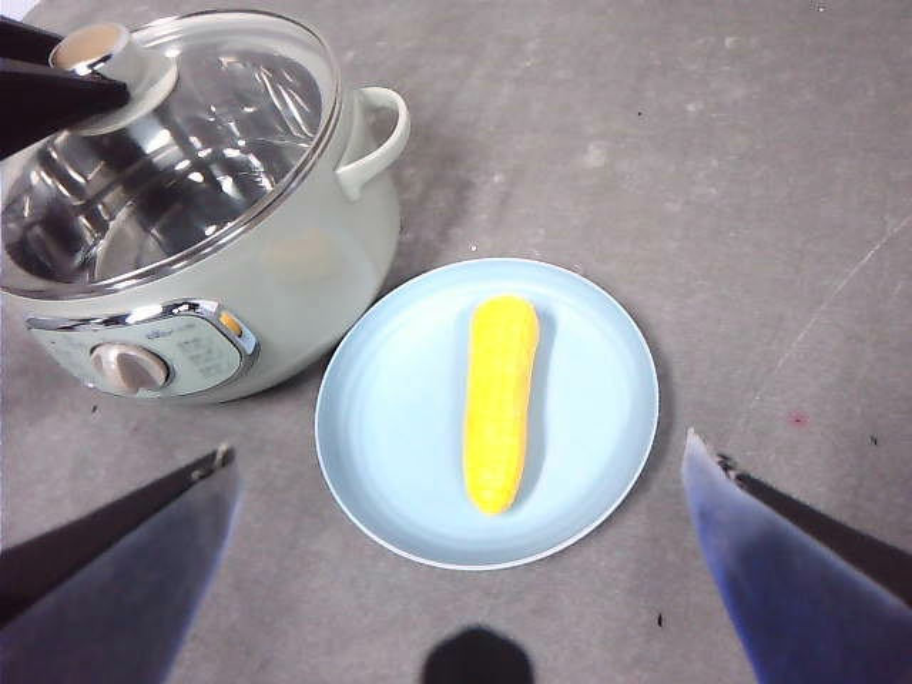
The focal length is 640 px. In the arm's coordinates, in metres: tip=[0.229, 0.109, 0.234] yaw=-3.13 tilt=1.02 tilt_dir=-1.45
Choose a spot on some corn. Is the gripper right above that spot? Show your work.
Corn: at (505, 321)
Going straight down, the gripper lands at: (539, 669)
Gap right in the picture ≈ -0.007 m
Gap up in the picture ≈ 0.175 m
Picture right, in the arm's axes = (cos(yaw), sin(yaw)) = (cos(-3.13), sin(-3.13)) = (-1.000, -0.012)
Picture up, in the arm's axes = (-sin(yaw), cos(yaw)) = (0.012, -1.000)
Move = gap right × picture right + gap up × picture up = -0.007 × (-1.000, -0.012) + 0.175 × (0.012, -1.000) = (0.009, -0.175) m
Goal = tip + move = (0.229, 0.109) + (0.009, -0.175) = (0.238, -0.066) m
Distance to move = √(0.009² + (-0.175)²) = 0.175 m
Lined up (within 0.02 m)? 0.175 ≥ 0.02, so no
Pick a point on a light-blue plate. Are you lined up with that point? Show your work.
Light-blue plate: at (391, 402)
Going straight down, the gripper lands at: (539, 669)
Gap right in the picture ≈ -0.083 m
Gap up in the picture ≈ 0.150 m
Picture right, in the arm's axes = (cos(yaw), sin(yaw)) = (cos(-3.13), sin(-3.13)) = (-1.000, -0.012)
Picture up, in the arm's axes = (-sin(yaw), cos(yaw)) = (0.012, -1.000)
Move = gap right × picture right + gap up × picture up = -0.083 × (-1.000, -0.012) + 0.150 × (0.012, -1.000) = (0.085, -0.149) m
Goal = tip + move = (0.229, 0.109) + (0.085, -0.149) = (0.314, -0.040) m
Distance to move = √(0.085² + (-0.149)²) = 0.172 m
Lined up (within 0.02 m)? 0.172 ≥ 0.02, so no
